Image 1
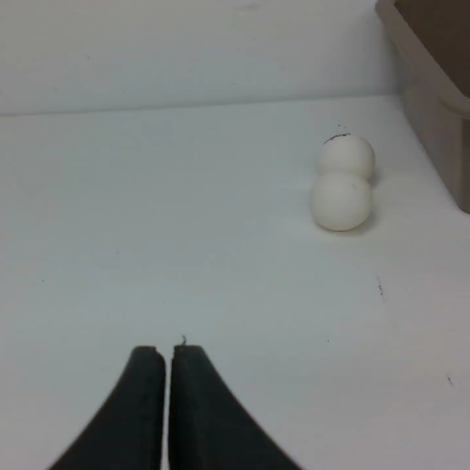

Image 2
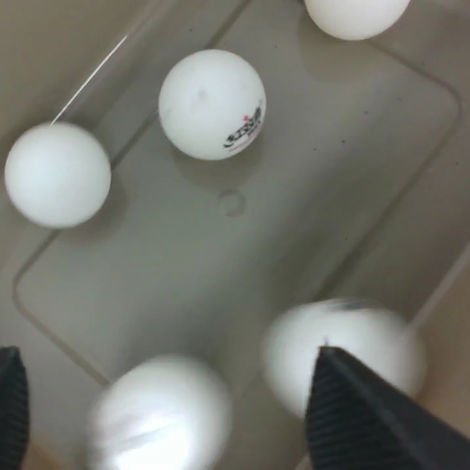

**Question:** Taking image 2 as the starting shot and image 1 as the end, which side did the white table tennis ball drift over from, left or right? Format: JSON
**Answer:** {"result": "left"}

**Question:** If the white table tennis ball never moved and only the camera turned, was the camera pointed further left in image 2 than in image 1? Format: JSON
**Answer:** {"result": "no"}

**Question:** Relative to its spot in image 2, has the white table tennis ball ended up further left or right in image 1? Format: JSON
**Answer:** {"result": "right"}

